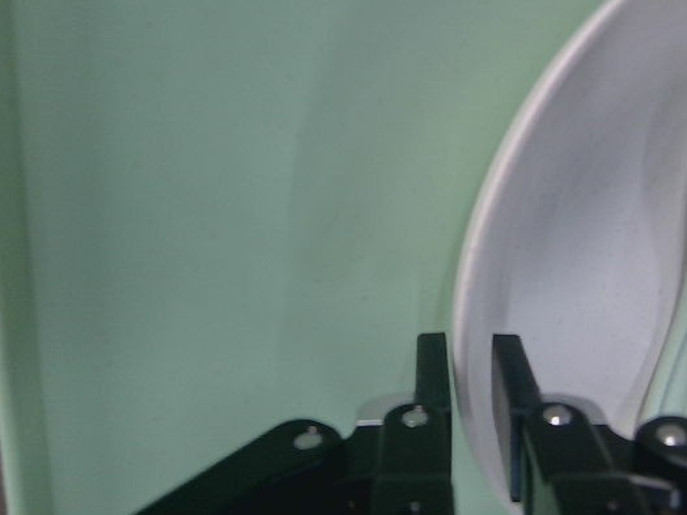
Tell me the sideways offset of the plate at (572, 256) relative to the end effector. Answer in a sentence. Measured sideways from the fingers, the position of the plate is 29 mm right.
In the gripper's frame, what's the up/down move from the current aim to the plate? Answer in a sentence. Aligning the fingers with the plate, as seen in the wrist camera, takes a vertical move of 26 mm up.
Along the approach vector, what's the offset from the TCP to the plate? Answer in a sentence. Along where the gripper points, the separation between its tips and the plate is 20 mm.
